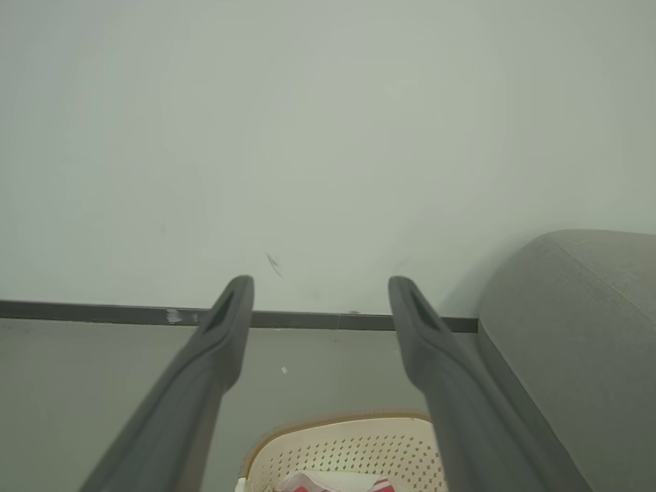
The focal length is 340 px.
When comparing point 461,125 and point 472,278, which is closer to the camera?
point 461,125

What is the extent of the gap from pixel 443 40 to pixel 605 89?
27.8cm

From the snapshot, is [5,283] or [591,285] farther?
[5,283]

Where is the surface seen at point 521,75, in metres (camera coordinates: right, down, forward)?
(0.285, -0.250, 0.487)

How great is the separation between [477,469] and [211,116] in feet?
1.706

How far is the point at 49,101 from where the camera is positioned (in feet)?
1.480

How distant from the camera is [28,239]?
567 millimetres

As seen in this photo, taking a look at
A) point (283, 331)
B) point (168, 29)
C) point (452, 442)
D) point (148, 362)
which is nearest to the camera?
point (452, 442)

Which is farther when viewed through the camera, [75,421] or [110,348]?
[110,348]

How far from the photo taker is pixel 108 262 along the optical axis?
610 millimetres

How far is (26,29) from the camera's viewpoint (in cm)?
39.9

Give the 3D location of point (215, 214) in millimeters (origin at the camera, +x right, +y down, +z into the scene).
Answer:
(-189, -53, 577)

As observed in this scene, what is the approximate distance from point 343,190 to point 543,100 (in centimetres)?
33.8

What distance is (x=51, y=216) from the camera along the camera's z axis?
0.549 meters

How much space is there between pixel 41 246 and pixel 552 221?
0.933 meters

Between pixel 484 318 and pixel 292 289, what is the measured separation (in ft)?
1.277

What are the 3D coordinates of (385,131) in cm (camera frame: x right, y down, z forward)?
(8.9, -17.7, 52.1)

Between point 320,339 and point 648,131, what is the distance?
0.700 meters

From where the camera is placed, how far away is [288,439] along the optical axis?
0.405 meters

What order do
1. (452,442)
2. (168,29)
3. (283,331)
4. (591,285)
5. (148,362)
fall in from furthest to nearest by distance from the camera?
(283,331)
(148,362)
(591,285)
(168,29)
(452,442)

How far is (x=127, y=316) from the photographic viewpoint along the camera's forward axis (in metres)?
0.668

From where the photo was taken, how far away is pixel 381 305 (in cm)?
73.7

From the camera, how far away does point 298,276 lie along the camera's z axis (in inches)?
26.49
